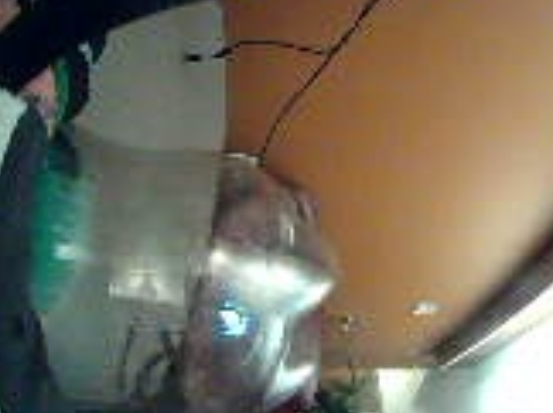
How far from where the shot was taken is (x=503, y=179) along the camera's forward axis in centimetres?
66.8

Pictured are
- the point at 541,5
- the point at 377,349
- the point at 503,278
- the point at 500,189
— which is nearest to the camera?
the point at 541,5

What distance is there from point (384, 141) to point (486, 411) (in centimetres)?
328.9

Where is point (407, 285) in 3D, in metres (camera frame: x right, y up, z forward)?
(0.678, -0.434, 1.222)

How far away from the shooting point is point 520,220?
740 mm

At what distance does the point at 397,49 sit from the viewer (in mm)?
570

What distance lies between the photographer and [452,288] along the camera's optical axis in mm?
1152

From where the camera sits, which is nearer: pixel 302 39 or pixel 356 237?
pixel 302 39

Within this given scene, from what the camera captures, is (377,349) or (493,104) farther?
(377,349)

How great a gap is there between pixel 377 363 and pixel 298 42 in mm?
2783

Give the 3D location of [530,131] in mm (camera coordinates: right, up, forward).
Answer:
(775, 264, 527)

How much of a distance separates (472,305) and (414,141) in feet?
4.151

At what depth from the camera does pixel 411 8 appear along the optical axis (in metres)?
0.488

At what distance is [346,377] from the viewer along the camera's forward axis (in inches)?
82.91

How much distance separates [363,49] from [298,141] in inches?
14.06

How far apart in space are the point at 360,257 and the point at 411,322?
2.765 ft

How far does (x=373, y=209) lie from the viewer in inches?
37.35

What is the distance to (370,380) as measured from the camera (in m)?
2.346

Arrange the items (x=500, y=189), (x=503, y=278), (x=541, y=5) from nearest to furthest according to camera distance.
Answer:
(x=541, y=5)
(x=500, y=189)
(x=503, y=278)

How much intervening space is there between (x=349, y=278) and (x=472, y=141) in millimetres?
924

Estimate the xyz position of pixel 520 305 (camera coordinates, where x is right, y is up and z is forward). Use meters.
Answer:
(1.324, -0.595, 0.945)

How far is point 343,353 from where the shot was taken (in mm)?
2055

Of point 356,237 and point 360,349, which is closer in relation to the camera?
point 356,237
